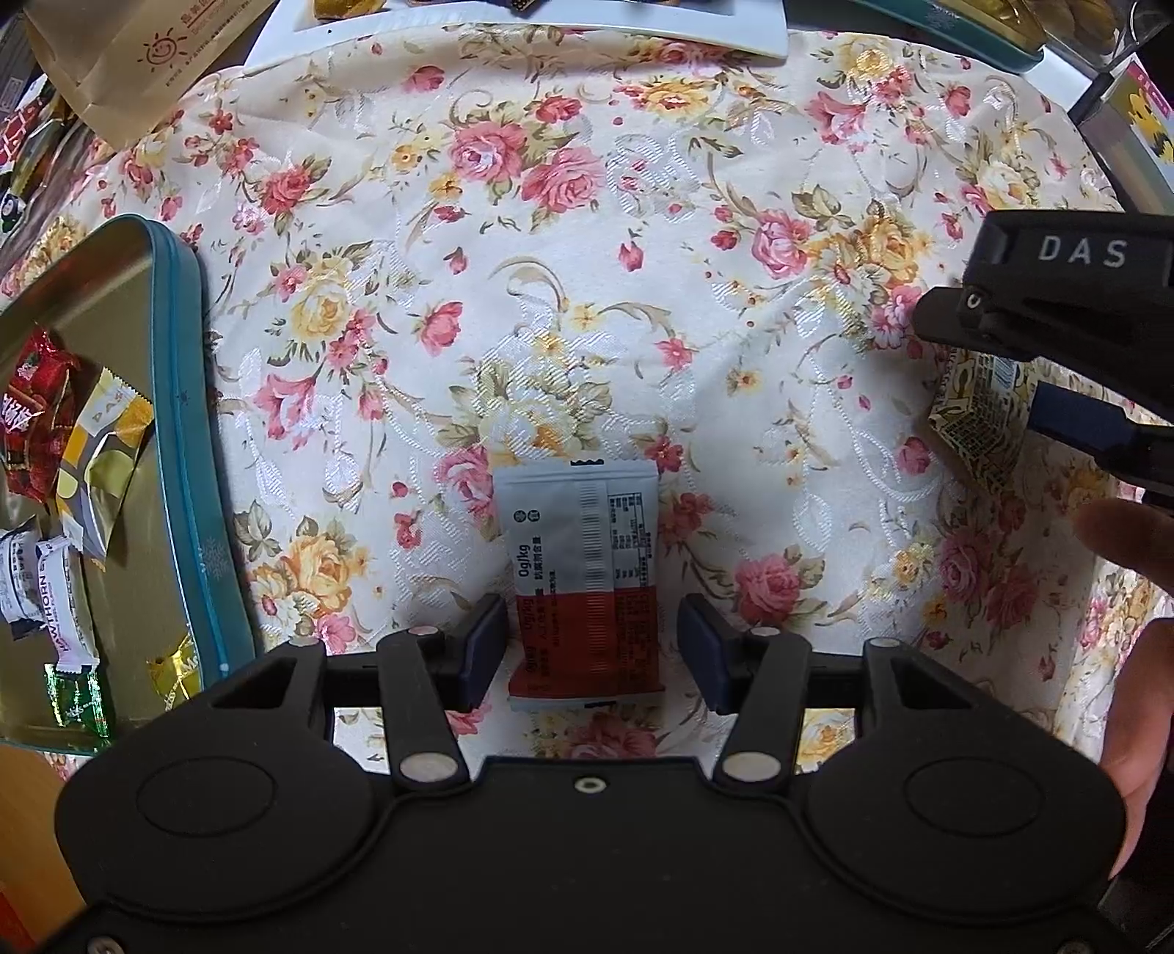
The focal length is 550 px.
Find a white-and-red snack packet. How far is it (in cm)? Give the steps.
Pixel: (582, 583)
Edge pixels: (576, 464), (579, 702)
Span in pixels = √((579 − 576)² + (702 − 464)²) = 238 px
Actual span ≈ 7.2 cm
Distance from the camera = focal length × actual span / span in pixels = 550 × 7.2 / 238 = 16.6 cm
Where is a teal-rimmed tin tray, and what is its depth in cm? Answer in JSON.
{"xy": [187, 456], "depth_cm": 14.5}
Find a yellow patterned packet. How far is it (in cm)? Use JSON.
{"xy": [980, 434], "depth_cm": 15.0}
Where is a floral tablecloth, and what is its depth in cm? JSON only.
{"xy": [587, 257], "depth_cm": 16.9}
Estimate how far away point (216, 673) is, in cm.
13.7
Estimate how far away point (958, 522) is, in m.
0.167
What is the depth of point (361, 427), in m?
0.170
